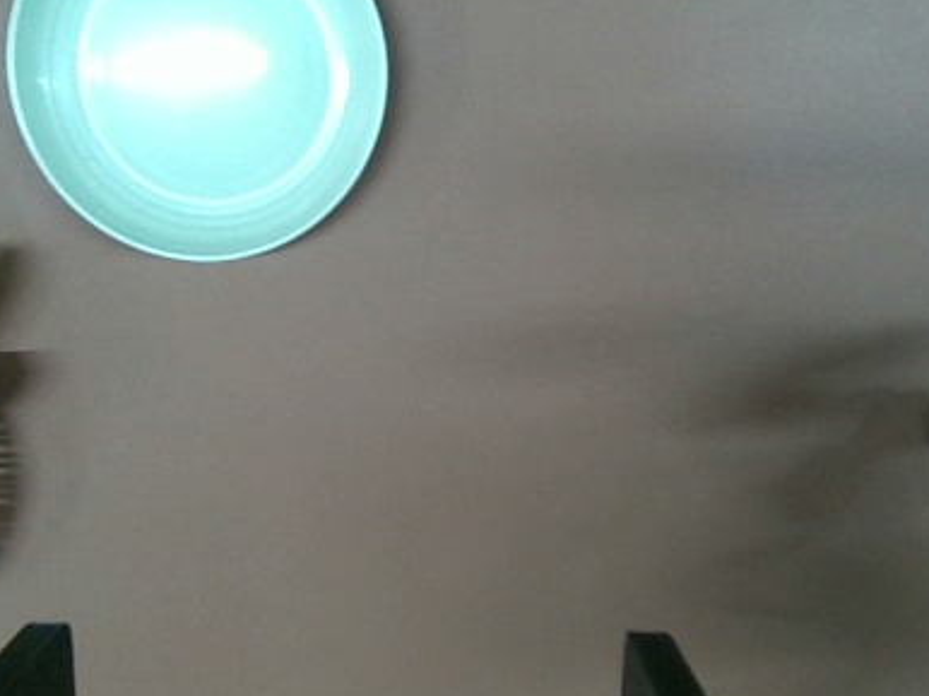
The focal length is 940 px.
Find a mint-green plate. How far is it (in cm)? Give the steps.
Position in the image: (196, 42)
Endpoints: (8, 65), (386, 65)
Size in pixels = 386 - 8 = 378 px
Physical size ≈ 19.8 cm
Depth = focal length · physical size / size in pixels = 940 · 19.8 / 378 = 49.2 cm
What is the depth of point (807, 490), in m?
0.567
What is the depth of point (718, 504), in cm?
56.9
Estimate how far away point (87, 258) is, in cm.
53.4
